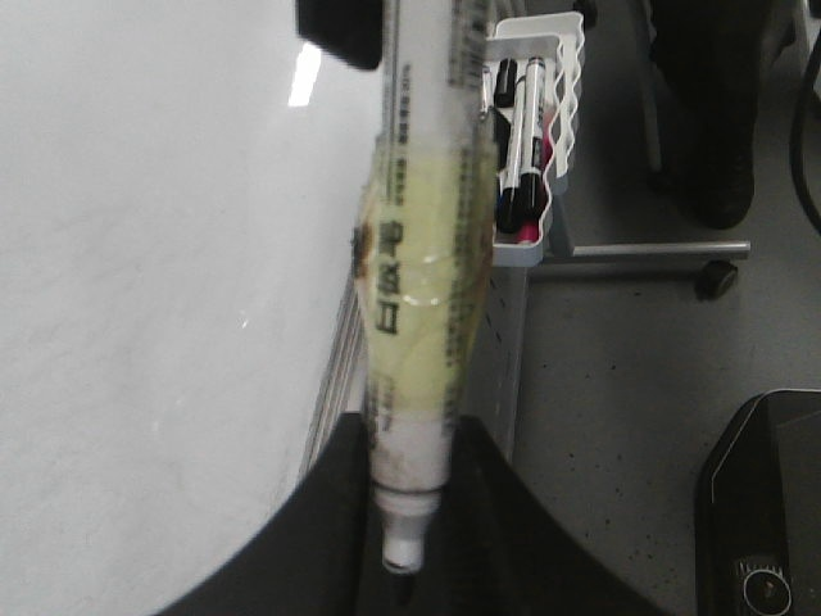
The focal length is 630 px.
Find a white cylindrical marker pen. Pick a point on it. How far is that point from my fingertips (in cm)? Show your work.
Where the fingertips would meet: at (409, 462), depth ≈ 11.6 cm
White cylindrical marker pen: at (423, 244), depth ≈ 8.8 cm
Forward = object depth - fingertip depth = 8.8 - 11.6 = -2.8 cm
Right of the fingertips ≈ 0.2 cm
Down from the fingertips ≈ -3.8 cm
Total distance = √(forward² + right² + down²) = √((-2.8)² + 0.2² + (-3.8)²) = 4.7 cm
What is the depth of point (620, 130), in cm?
127.8
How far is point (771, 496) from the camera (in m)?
0.744
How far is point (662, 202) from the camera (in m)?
1.173
